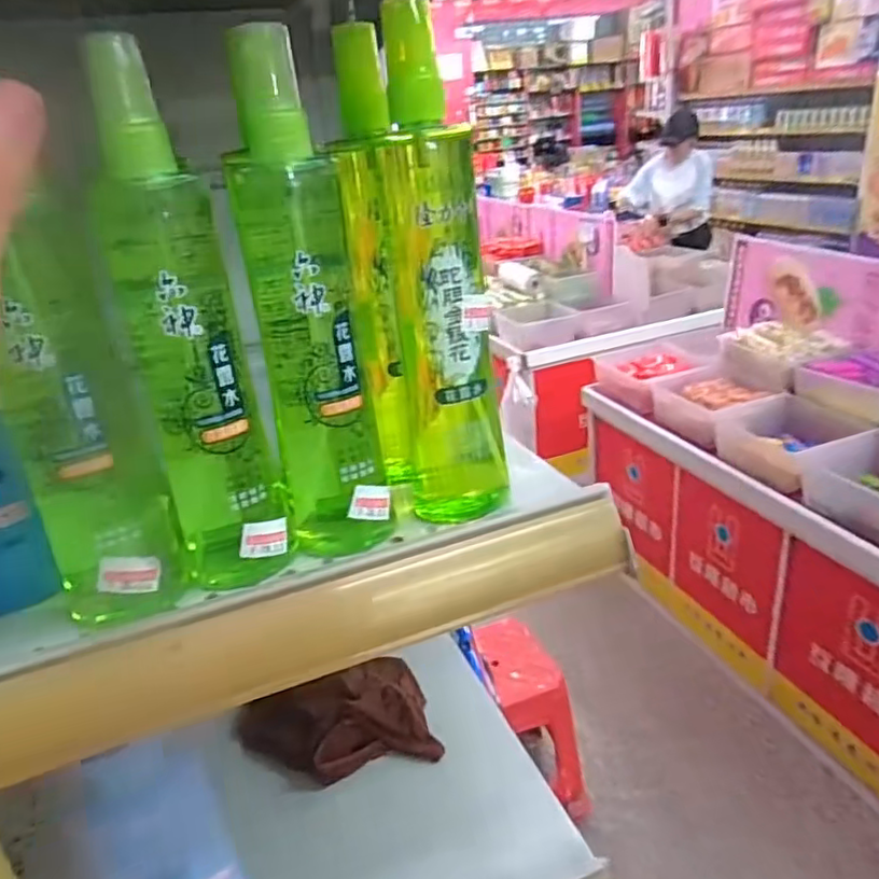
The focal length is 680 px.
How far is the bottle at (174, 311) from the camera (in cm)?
26.8
